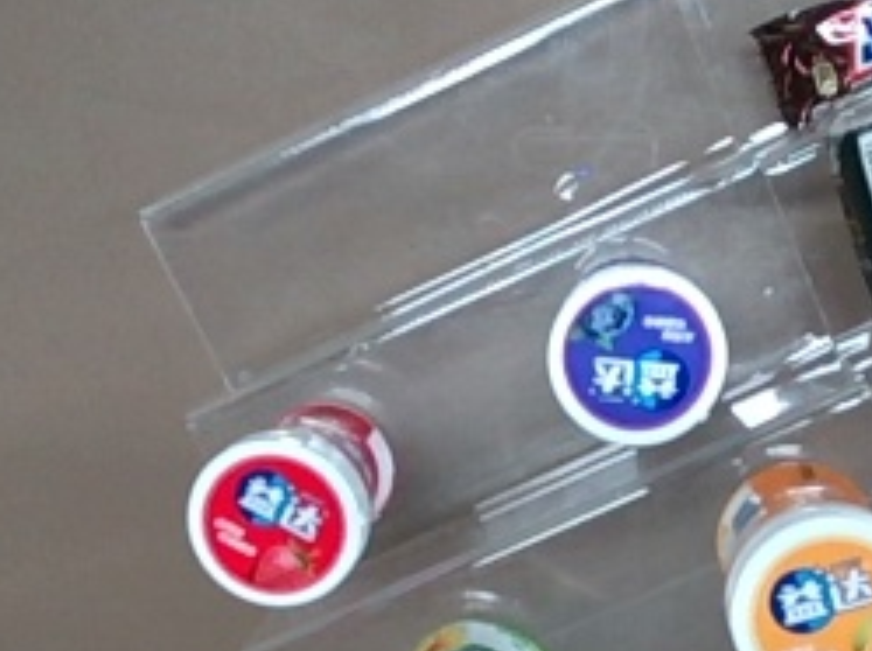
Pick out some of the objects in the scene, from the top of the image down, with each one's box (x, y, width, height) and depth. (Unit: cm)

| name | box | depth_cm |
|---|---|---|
| small white round container | [546, 259, 182, 189] | 39.5 |
| small white round container | [186, 402, 210, 207] | 41.5 |

